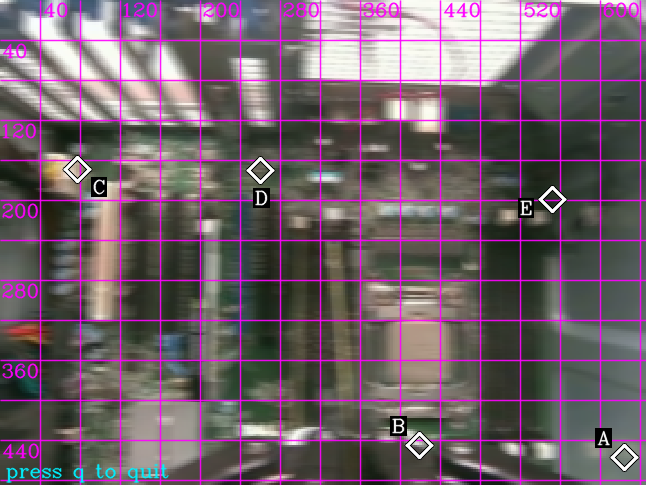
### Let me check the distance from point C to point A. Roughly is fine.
358 millimetres

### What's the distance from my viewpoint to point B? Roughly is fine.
113 millimetres

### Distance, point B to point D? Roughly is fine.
207 millimetres

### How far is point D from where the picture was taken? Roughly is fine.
279 millimetres

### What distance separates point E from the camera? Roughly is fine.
280 millimetres

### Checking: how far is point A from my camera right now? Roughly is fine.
216 millimetres

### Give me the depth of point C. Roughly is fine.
266 millimetres

